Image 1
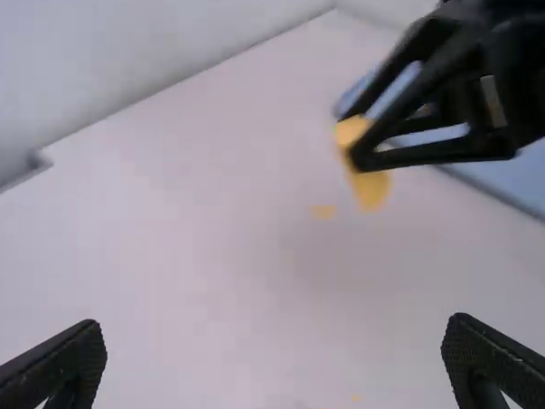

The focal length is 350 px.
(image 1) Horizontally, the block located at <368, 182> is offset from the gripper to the right.
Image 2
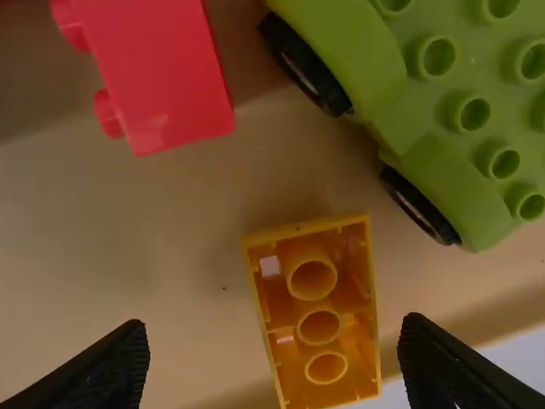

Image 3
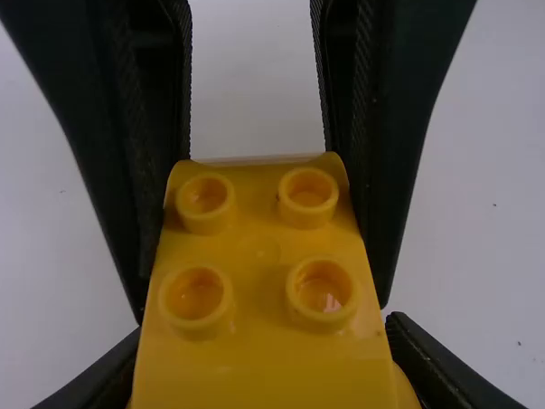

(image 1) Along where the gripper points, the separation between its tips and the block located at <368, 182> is 11.7 cm.
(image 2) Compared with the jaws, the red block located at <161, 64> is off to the left.
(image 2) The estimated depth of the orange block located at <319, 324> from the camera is 10.3 cm.
